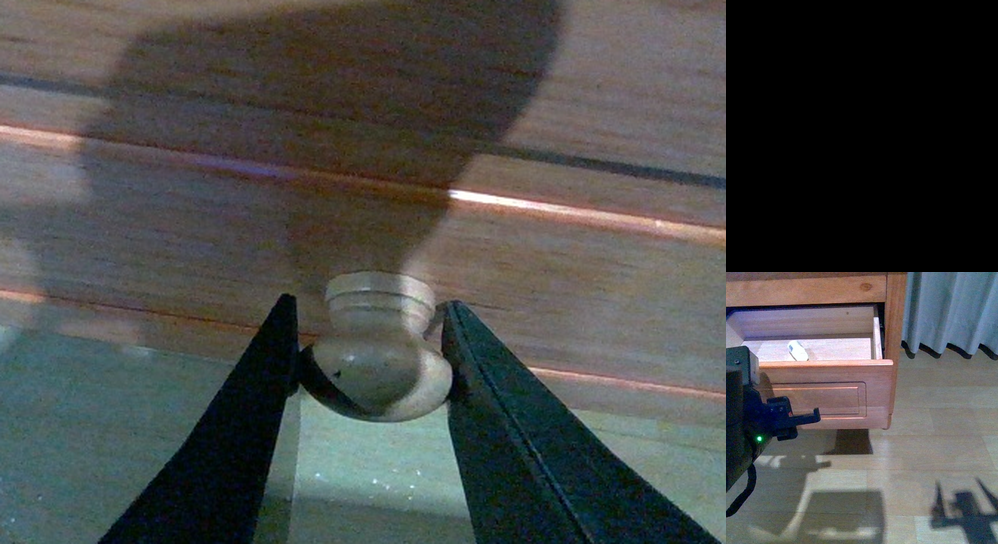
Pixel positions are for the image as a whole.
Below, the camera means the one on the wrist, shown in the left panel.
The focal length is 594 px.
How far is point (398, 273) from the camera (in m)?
0.092
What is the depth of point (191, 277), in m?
0.102
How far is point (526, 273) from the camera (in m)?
0.088
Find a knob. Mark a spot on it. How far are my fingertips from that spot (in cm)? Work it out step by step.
Where the fingertips would meet: at (368, 324), depth ≈ 10.2 cm
Knob: at (375, 354), depth ≈ 8.5 cm
Ahead = object depth - fingertip depth = 8.5 - 10.2 = -1.7 cm
Right of the fingertips ≈ 0.0 cm
Down from the fingertips ≈ 0.1 cm
Straight-line distance = √(ahead² + right² + down²) = √((-1.7)² + 0.0² + 0.1²) = 1.7 cm
